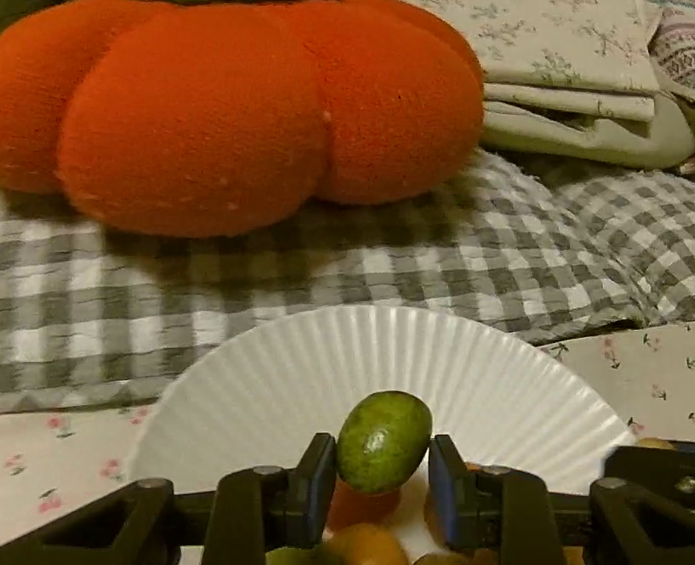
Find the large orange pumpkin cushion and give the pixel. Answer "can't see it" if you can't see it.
(220, 101)
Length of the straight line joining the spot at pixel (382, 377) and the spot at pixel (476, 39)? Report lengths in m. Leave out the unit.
0.390
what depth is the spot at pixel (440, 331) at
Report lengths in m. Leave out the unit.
0.254
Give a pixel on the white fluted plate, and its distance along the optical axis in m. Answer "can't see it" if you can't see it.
(320, 371), 0.237 m
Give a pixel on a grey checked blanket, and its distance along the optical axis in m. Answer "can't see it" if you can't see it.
(36, 286), 0.232 m
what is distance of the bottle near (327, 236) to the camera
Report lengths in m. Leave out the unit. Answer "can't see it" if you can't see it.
can't see it
